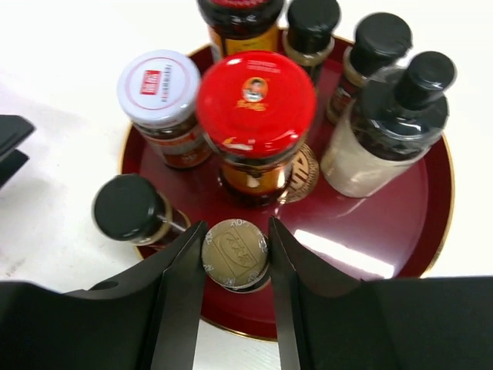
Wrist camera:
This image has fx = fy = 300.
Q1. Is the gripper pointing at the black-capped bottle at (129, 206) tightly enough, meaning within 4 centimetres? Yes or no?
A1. no

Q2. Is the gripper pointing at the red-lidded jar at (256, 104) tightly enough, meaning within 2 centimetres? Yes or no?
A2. no

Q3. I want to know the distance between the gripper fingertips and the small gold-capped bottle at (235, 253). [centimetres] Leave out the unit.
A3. 2.8

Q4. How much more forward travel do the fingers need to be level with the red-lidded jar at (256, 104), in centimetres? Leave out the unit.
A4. 5.7

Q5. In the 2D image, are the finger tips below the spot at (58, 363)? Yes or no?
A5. no

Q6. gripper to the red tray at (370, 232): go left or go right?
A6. right

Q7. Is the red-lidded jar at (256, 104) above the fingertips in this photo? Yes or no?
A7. yes

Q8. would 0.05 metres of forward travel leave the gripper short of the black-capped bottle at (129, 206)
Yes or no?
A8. no

